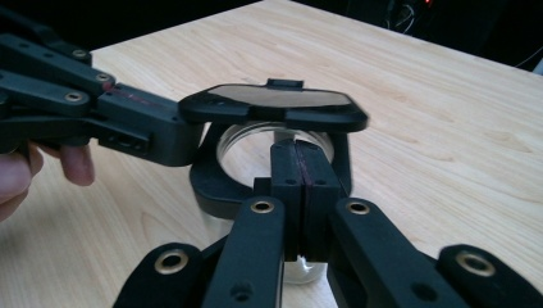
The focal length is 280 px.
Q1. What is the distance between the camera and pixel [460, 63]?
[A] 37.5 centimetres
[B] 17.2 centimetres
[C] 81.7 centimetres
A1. A

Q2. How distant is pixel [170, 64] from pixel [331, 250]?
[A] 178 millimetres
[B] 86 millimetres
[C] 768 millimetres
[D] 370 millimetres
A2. D

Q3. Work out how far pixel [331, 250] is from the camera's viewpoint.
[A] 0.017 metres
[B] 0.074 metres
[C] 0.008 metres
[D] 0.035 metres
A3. B

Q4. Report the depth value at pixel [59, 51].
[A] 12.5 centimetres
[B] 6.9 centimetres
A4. A

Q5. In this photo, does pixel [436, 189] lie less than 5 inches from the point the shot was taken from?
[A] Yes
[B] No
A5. B

